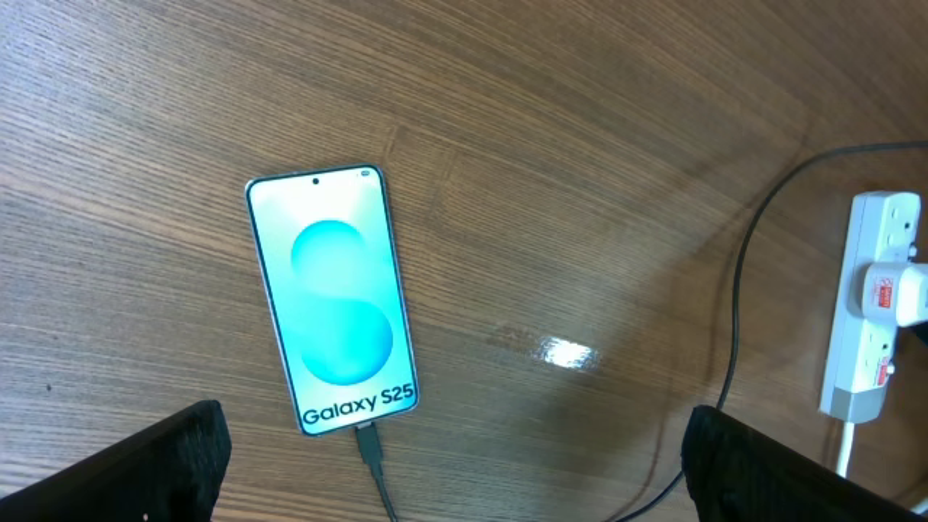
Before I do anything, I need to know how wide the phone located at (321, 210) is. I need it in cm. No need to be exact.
7 cm
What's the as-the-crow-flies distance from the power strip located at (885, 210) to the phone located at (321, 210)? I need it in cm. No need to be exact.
44 cm
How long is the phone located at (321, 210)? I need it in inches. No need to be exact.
6 in
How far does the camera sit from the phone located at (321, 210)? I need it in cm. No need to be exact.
25 cm
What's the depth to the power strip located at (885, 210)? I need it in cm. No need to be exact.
38 cm
